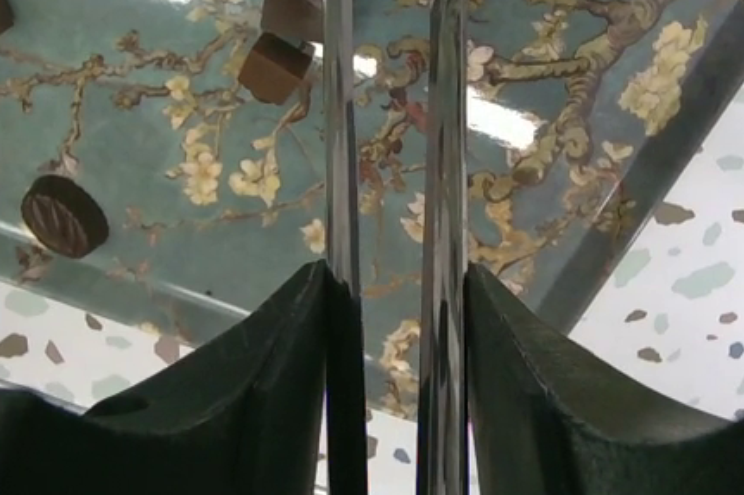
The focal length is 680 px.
If I push the dark chocolate at (64, 218) from its right side, will it move toward the centre or away from the centre of the photo?
away from the centre

If this photo were flipped top-to-bottom, on which side of centre would the dark chocolate at (64, 218) be: left or right?
left

